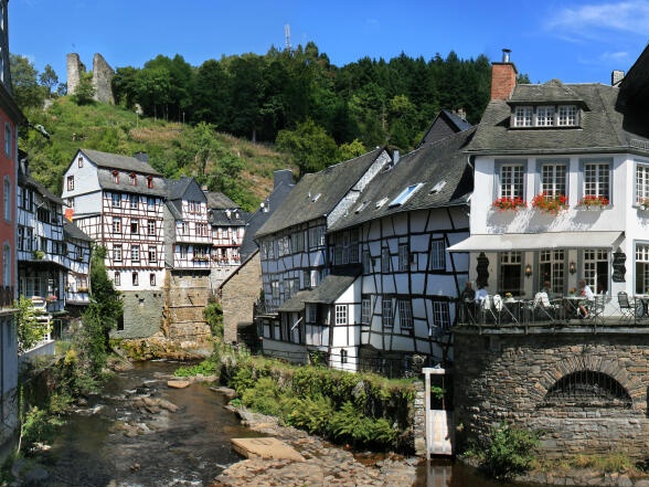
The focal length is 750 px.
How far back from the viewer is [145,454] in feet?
75.8

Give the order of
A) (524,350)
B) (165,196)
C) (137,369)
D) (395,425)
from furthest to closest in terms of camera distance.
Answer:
(165,196), (137,369), (395,425), (524,350)

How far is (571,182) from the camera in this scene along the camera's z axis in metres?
21.3

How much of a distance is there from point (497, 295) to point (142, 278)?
37692 millimetres

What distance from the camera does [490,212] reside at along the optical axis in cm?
2199

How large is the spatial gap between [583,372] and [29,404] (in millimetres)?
18039

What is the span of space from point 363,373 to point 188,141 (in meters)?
58.5

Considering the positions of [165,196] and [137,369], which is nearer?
[137,369]

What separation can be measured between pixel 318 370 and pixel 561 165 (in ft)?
37.2

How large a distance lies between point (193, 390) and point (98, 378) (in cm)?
476

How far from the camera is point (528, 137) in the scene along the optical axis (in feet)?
72.3

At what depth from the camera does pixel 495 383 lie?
19019 millimetres

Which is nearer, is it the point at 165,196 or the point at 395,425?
the point at 395,425

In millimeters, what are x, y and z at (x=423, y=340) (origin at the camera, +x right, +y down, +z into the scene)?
(3310, 3229, 25152)

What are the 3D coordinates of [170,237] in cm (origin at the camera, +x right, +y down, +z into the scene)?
(-1085, -44, 5476)

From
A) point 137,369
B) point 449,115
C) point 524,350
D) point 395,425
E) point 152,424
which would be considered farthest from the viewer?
point 137,369

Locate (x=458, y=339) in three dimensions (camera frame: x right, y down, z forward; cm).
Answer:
(363, 258, 2026)

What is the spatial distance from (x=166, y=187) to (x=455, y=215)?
3667cm

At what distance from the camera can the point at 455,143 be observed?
2900 centimetres

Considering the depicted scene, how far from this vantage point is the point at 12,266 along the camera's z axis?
2511cm

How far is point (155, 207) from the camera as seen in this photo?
179ft

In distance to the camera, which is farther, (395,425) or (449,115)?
(449,115)

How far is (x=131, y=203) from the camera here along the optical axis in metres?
53.2
